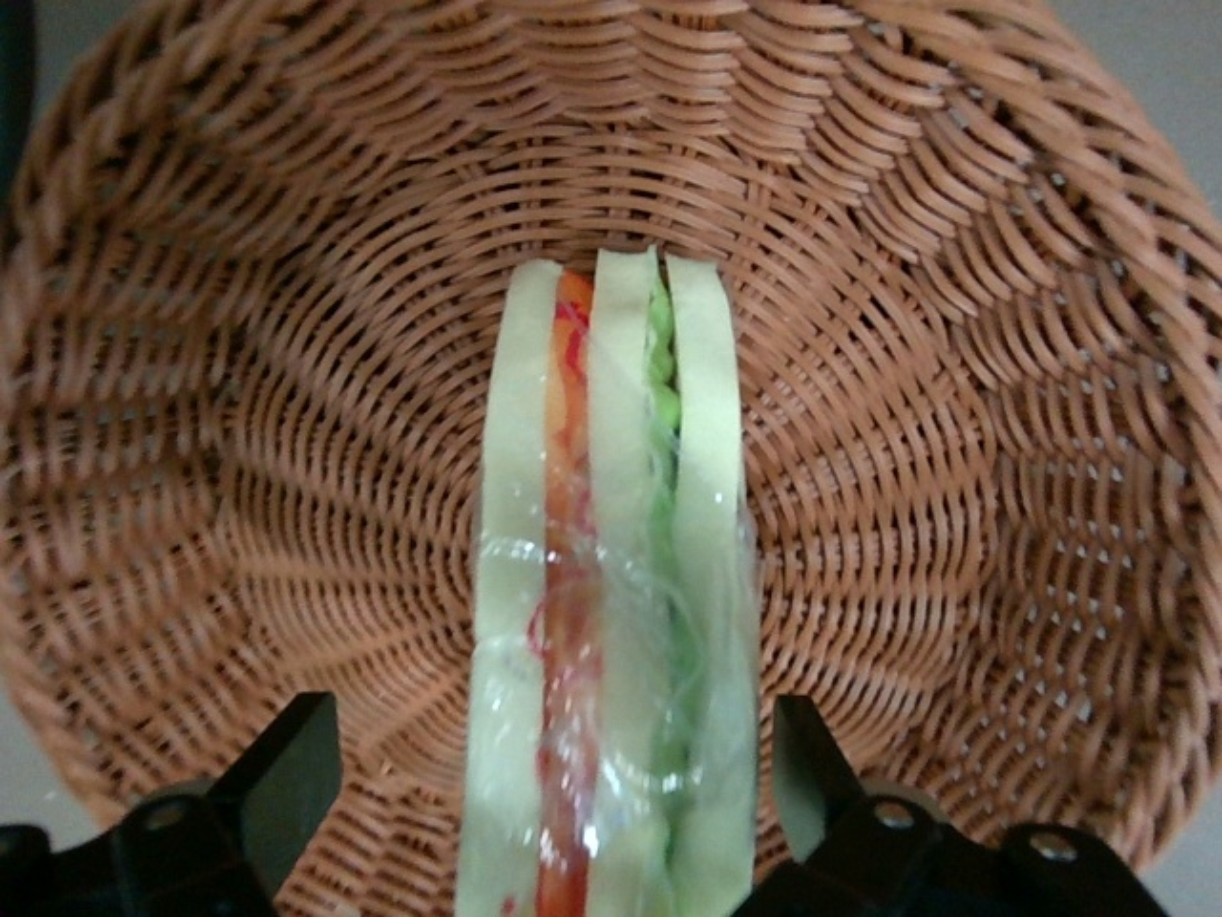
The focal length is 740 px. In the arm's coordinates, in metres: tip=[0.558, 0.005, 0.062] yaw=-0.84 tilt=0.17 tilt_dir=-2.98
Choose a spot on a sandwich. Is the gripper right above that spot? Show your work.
Sandwich: pixel (606, 612)
Going straight down, the gripper lands at: (561, 705)
Gap right in the picture ≈ 0.012 m
Gap up in the picture ≈ 0.036 m
Picture right, in the arm's axes = (cos(yaw), sin(yaw)) = (cos(-0.84), sin(-0.84)) = (0.667, -0.745)
Picture up, in the arm's axes = (-sin(yaw), cos(yaw)) = (0.745, 0.667)
Move = gap right × picture right + gap up × picture up = 0.012 × (0.667, -0.745) + 0.036 × (0.745, 0.667) = (0.035, 0.015) m
Goal = tip + move = (0.558, 0.005) + (0.035, 0.015) = (0.593, 0.020) m
Length of the move = √(0.035² + 0.015²) = 0.038 m
Lined up (within 0.02 m)? 0.038 ≥ 0.02, so no
